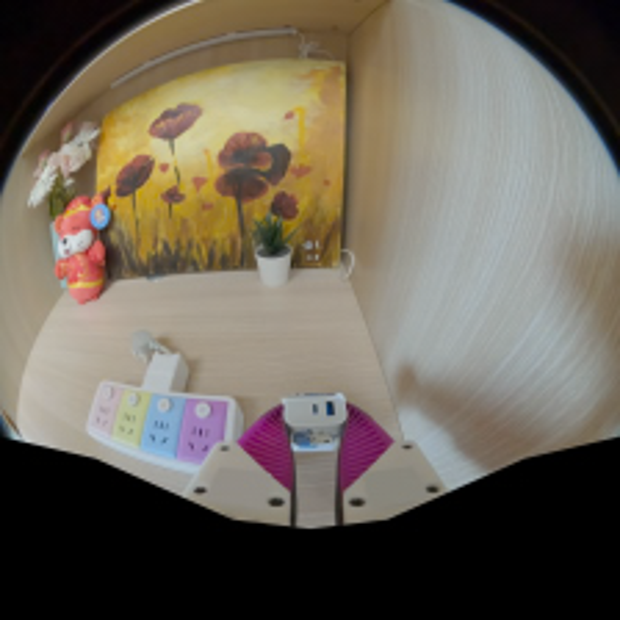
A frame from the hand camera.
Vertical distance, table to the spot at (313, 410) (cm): 11.2
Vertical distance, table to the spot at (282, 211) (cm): 10.5
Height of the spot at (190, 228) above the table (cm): 8.8
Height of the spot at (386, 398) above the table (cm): 0.0
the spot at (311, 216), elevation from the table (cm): 9.6
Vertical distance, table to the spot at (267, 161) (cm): 18.9
